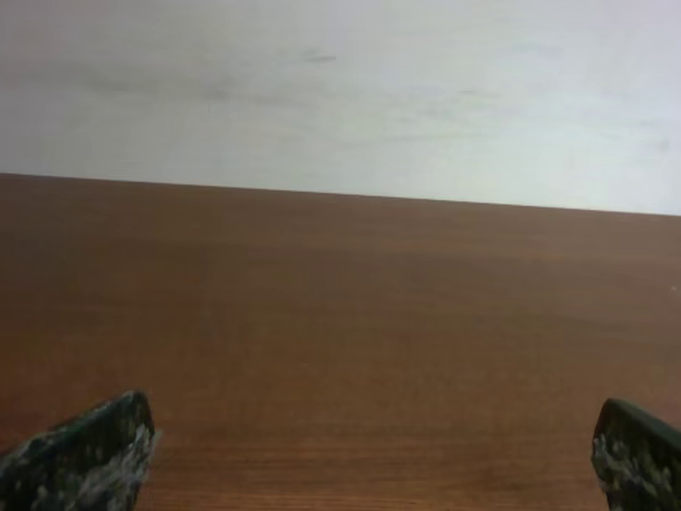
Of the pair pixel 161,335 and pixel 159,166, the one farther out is pixel 159,166.
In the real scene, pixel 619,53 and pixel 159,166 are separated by 596 mm, point to point.
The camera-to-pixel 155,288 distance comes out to 429 mm.
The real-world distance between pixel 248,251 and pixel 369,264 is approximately 126 mm.
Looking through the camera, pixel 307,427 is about 299 mm away.
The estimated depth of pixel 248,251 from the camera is 489 mm.
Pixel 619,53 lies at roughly 520 mm from the camera.
